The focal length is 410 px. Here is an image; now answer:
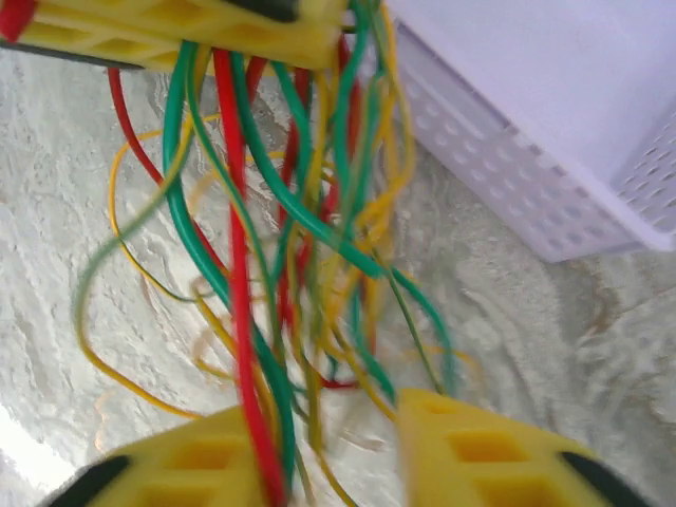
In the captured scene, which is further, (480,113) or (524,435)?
(480,113)

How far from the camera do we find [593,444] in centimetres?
23.8

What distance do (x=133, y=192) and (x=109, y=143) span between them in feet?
0.10

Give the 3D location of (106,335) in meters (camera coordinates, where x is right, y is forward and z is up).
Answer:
(-0.115, 0.202, -0.040)

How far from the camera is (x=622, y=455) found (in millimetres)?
240

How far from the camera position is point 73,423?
7.53 inches

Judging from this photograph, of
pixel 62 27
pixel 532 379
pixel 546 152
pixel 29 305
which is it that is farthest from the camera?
pixel 532 379

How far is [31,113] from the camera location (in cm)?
22.0

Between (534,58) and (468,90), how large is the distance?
5.95 inches

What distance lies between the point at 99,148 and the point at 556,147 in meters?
0.23

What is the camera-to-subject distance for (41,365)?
0.19 m

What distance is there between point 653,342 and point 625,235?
0.412ft

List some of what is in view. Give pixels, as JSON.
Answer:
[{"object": "lilac basket", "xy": [549, 127]}]

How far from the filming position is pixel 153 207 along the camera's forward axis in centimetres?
21.5

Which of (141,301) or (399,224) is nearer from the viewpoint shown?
(141,301)

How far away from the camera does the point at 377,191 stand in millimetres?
249

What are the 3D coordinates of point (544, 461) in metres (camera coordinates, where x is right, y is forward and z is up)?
(0.030, 0.061, -0.031)

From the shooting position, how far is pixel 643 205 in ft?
0.73
